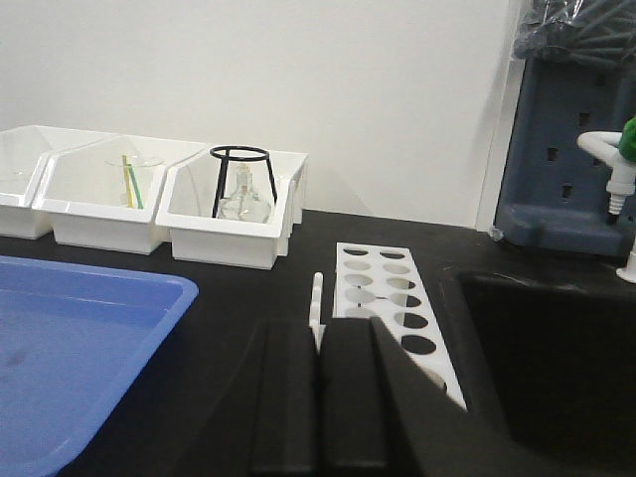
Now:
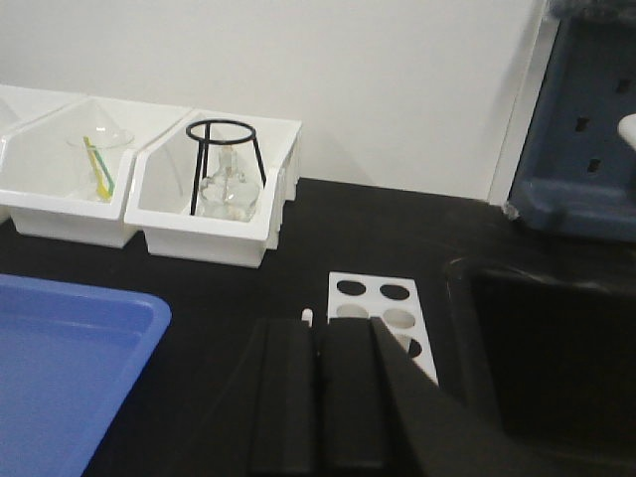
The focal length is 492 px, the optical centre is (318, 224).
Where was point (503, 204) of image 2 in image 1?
[489, 229]
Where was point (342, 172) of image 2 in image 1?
[343, 203]
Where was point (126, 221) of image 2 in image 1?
[157, 222]
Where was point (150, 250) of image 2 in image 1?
[174, 255]
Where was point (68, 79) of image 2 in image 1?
[101, 124]
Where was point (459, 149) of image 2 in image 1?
[447, 181]
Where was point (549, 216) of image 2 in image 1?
[529, 231]
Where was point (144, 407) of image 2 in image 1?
[175, 359]
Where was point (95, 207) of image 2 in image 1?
[131, 212]
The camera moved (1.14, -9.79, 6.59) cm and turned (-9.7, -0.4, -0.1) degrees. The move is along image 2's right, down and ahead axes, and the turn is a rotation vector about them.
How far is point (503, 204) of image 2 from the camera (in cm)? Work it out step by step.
Match in image 1: (489, 229)
Lens distortion: small
Without the rotation = (489, 229) rotated by (9.7, 0.4, 0.1) degrees = (495, 145)
Shift in y = 145 - 204 = -59 px
Pixels from centre = 145 - 224 = -79 px
Depth = (focal length × move down - pixels from centre × move ahead) / shift = (492 × (-9.79) - (-79) × 6.59) / (-59) = (-4816.68 - (-520.61)) / (-59) = -4296.07 / (-59) = 72.8 cm
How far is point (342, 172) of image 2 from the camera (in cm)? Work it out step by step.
Match in image 1: (343, 203)
Lens distortion: small
Without the rotation = (343, 203) rotated by (9.7, 0.4, 0.1) degrees = (347, 118)
Shift in y = 118 - 172 = -54 px
Pixels from centre = 118 - 224 = -106 px
Depth = (focal length × move down - pixels from centre × move ahead) / shift = (492 × (-9.79) - (-106) × 6.59) / (-54) = (-4816.68 - (-698.54)) / (-54) = -4118.14 / (-54) = 76.3 cm
